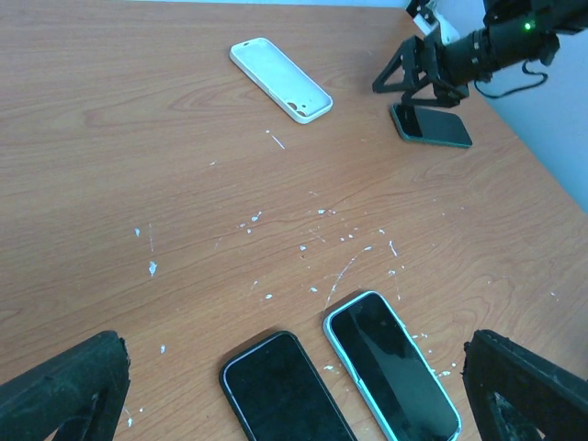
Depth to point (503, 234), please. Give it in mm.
approx. 510 mm
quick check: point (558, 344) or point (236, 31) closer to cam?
point (558, 344)
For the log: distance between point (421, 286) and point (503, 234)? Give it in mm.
approx. 191 mm
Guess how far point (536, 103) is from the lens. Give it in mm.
approx. 664 mm
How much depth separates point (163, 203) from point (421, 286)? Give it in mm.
approx. 59 mm
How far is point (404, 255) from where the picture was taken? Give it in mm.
approx. 426 mm
